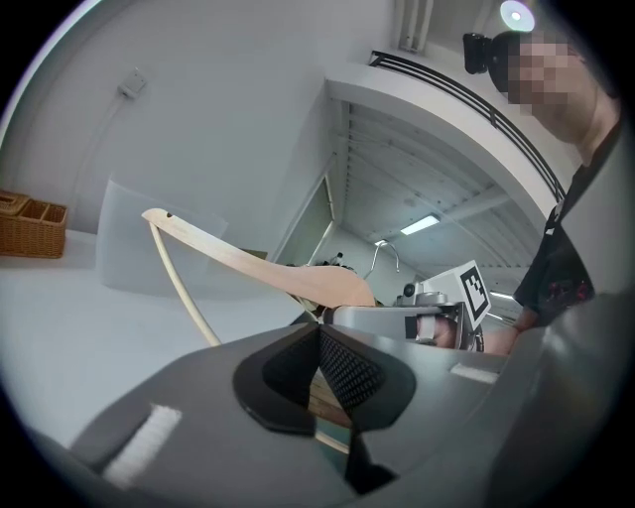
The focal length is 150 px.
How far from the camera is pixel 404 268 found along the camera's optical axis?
5036mm

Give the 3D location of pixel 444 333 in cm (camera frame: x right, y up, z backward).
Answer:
(13.4, -8.7, -11.9)

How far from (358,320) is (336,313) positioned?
20 mm

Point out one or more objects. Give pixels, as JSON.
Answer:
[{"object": "hanger", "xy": [259, 269]}, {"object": "container", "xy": [150, 239]}]

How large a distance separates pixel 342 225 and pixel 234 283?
459.4 cm

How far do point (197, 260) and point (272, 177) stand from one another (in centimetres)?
100.5

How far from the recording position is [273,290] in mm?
792

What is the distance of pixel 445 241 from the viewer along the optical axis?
9.342ft

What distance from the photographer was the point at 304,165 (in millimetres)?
1520

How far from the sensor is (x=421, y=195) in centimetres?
212.7

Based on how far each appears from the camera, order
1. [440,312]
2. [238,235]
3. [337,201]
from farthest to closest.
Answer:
[337,201] > [238,235] > [440,312]

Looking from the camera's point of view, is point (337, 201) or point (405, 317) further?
point (337, 201)

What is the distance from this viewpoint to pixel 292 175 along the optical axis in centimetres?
142.6

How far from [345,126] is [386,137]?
0.536 metres

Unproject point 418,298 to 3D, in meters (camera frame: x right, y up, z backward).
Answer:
(0.122, -0.056, -0.157)

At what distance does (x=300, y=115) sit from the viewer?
97.5cm

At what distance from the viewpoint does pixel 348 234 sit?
4868 millimetres

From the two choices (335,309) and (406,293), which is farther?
(406,293)
